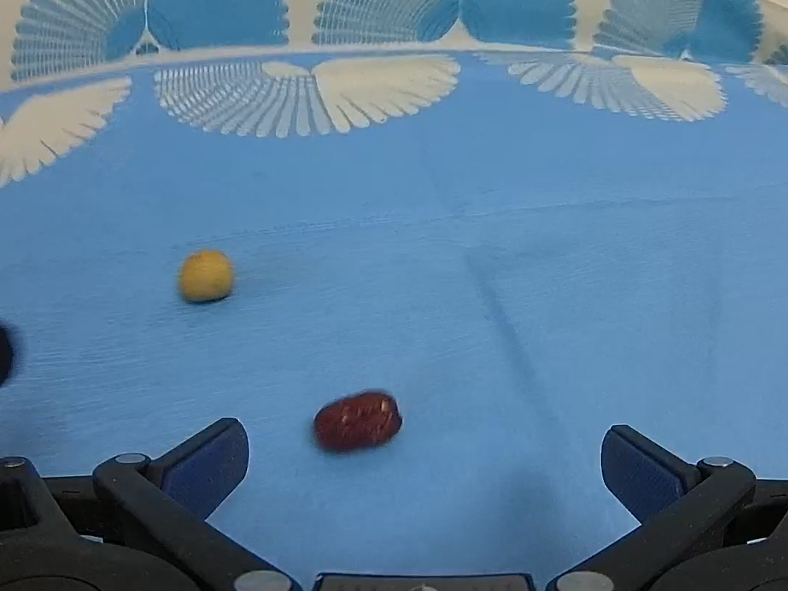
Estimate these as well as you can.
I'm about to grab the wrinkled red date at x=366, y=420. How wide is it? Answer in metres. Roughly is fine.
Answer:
about 0.02 m
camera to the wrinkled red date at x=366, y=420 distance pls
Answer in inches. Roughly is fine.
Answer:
about 7 in
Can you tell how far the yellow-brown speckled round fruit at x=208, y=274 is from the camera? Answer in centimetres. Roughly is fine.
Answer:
about 24 cm
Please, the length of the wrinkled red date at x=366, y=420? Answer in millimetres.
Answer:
about 31 mm
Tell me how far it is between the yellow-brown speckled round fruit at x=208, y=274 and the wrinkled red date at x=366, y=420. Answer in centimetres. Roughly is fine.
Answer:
about 11 cm
